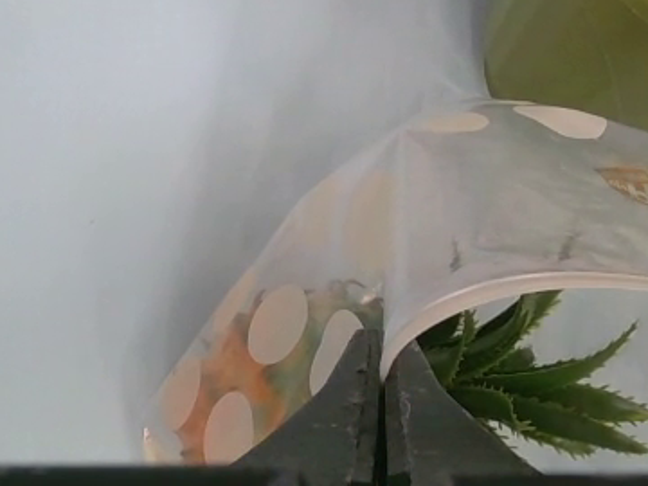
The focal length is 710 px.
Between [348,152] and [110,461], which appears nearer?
[110,461]

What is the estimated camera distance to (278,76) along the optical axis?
38.3 centimetres

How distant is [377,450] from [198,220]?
28.2cm

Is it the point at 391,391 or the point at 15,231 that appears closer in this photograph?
the point at 391,391

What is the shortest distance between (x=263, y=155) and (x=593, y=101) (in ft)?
0.546

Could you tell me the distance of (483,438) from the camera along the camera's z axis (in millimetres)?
88

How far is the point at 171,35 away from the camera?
381mm

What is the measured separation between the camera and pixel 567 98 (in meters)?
0.319

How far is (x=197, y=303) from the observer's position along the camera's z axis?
0.352 metres

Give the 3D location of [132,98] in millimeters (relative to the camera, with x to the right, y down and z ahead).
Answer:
(-98, -75, 371)

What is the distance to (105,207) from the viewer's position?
0.357 m

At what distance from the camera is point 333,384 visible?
112mm

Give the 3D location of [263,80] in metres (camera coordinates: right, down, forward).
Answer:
(-0.032, -0.088, 0.381)

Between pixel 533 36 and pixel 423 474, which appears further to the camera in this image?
pixel 533 36

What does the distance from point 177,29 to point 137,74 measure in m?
0.033

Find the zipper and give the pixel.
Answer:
(620, 288)

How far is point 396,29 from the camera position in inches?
15.62

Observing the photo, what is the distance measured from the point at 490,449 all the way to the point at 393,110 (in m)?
0.318
